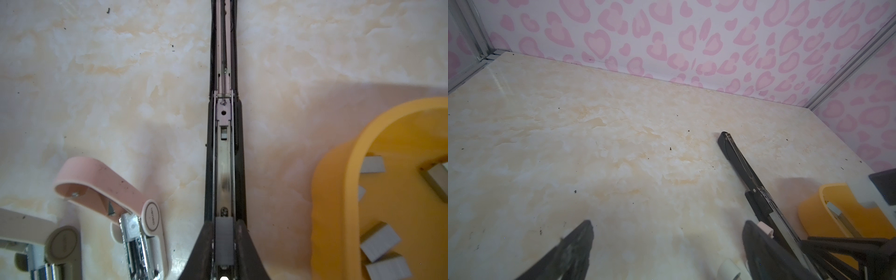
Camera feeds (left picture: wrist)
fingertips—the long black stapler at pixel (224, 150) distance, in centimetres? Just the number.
4.9

